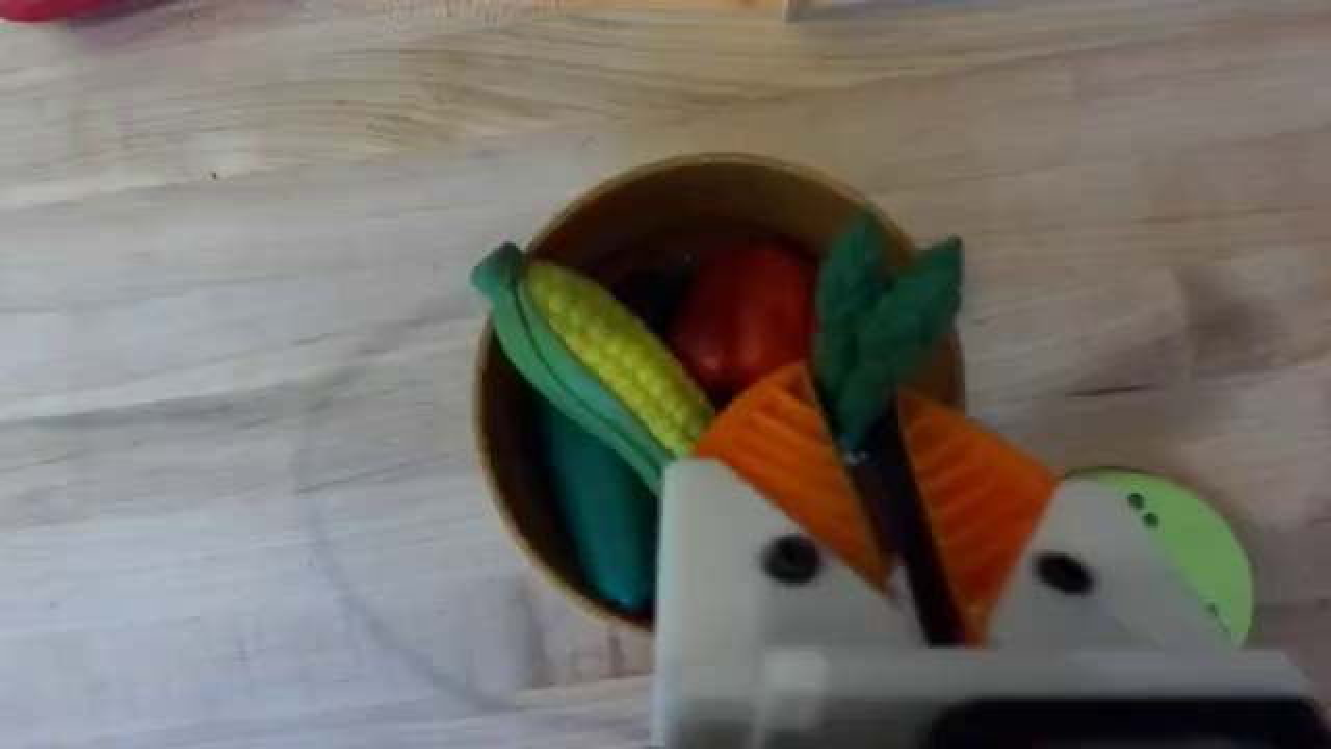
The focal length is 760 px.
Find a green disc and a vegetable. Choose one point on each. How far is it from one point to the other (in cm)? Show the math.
Green disc: at (1190, 529), depth ≈ 27.9 cm
Vegetable: at (741, 331), depth ≈ 24.4 cm
Offset across the image ≈ 18.4 cm
Depth offset = 27.9 − 24.4 = 3.5 cm
Total distance = √(offset across the image² + depth offset²) = √(18.4² + 3.5²) = 18.7 cm
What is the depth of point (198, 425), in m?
0.319
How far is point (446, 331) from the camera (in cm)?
31.5
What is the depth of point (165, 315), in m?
0.321
